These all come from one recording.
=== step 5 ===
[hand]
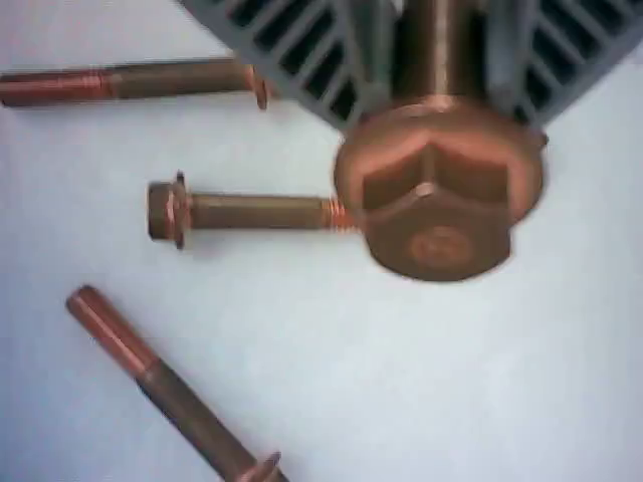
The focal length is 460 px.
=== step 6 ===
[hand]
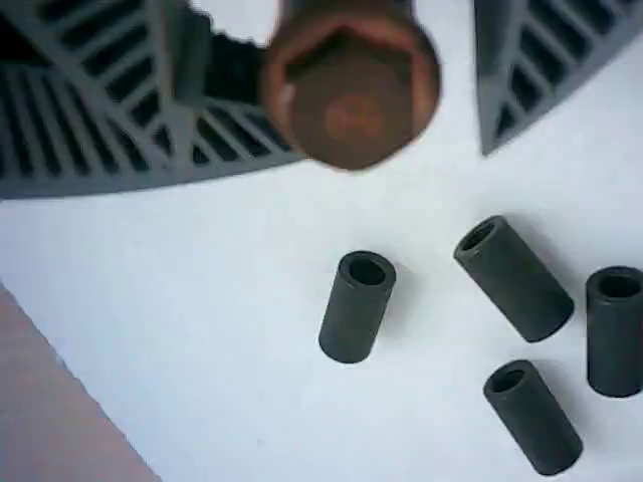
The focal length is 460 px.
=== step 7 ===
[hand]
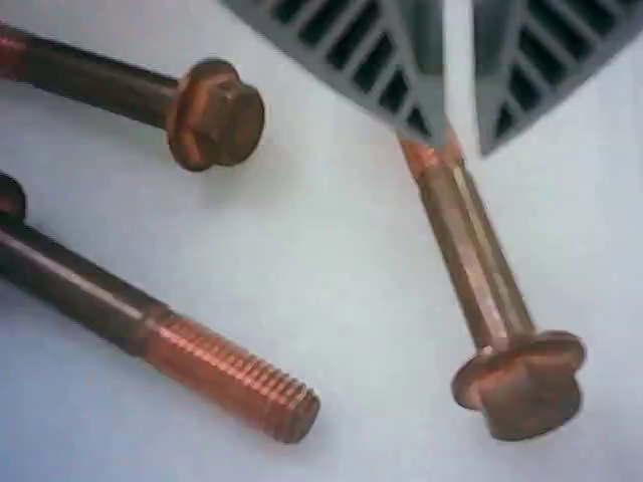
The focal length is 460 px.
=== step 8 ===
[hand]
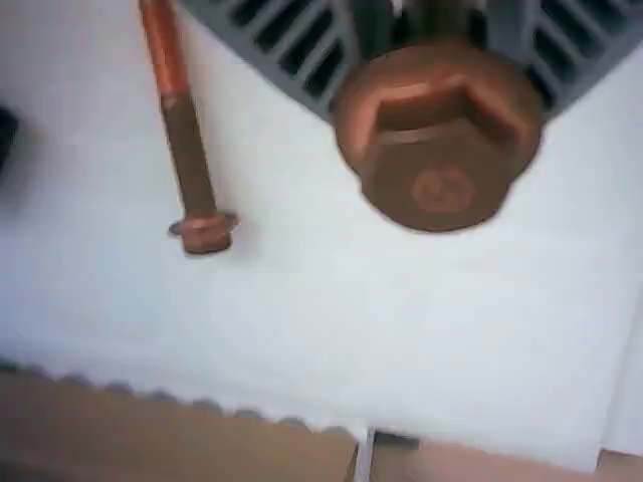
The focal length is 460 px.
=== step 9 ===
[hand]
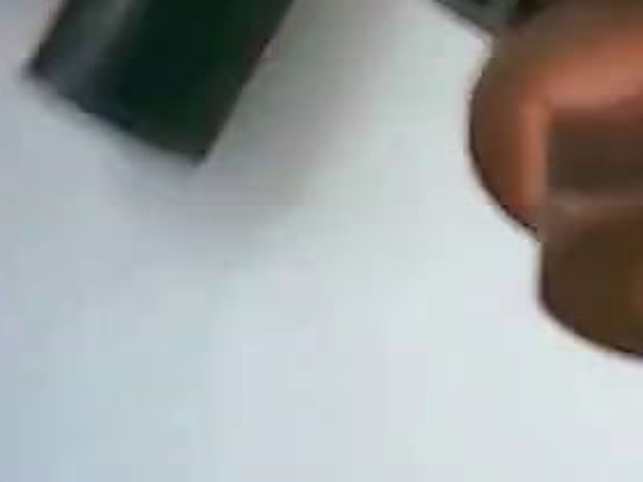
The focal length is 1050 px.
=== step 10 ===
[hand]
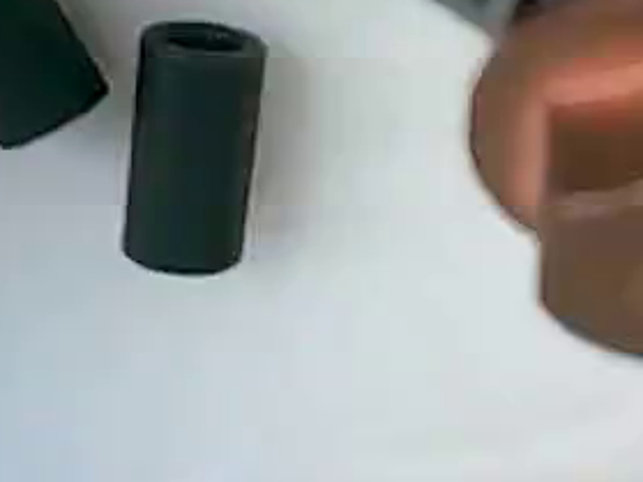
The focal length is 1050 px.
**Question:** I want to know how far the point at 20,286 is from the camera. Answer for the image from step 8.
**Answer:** 8.7 in

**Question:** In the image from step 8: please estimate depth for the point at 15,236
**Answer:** 8.8 in

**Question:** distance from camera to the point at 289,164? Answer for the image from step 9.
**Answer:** 7.8 in

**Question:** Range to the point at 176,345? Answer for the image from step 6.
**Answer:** 8.6 in

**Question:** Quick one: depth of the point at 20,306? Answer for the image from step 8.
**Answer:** 8.6 in

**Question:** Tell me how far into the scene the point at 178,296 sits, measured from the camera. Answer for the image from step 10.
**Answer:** 12.5 in

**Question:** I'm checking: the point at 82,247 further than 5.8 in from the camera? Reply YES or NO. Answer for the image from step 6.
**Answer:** YES

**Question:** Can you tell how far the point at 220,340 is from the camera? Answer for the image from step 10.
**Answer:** 12.4 in

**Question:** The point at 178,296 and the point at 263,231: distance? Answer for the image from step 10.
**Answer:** 1.3 in

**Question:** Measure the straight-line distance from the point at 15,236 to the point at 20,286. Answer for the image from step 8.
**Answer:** 1.0 in

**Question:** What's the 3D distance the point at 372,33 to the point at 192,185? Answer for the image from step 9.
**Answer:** 1.7 in

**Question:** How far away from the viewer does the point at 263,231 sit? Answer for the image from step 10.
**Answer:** 12.4 in

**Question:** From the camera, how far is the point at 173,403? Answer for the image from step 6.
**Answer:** 8.1 in

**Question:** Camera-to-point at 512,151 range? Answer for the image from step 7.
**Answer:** 6.2 in

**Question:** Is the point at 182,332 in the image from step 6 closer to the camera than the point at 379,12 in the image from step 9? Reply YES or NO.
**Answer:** NO

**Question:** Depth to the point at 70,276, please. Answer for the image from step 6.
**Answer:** 8.3 in

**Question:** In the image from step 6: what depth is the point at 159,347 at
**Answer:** 8.5 in

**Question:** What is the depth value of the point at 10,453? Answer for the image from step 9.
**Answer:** 8.3 in

